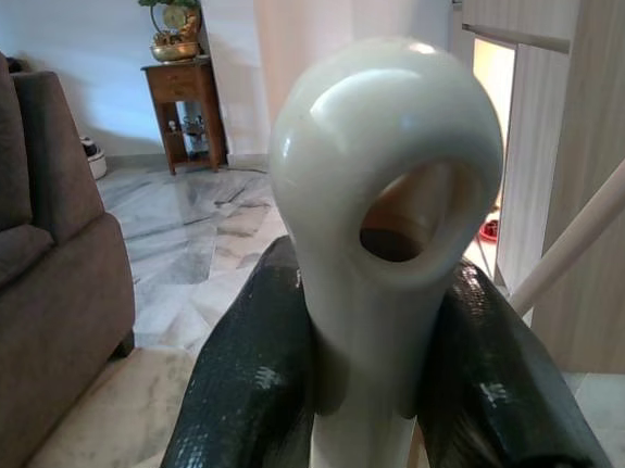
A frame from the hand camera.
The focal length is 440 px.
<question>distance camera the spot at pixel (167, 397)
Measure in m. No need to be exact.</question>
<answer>1.19 m.</answer>
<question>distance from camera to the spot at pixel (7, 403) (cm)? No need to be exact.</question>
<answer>90 cm.</answer>
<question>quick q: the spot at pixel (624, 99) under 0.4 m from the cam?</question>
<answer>No.</answer>
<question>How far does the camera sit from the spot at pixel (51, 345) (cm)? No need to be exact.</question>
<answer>99 cm.</answer>
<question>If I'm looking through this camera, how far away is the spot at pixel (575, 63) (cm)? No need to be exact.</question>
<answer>81 cm.</answer>
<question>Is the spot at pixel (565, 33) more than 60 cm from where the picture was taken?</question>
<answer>Yes.</answer>
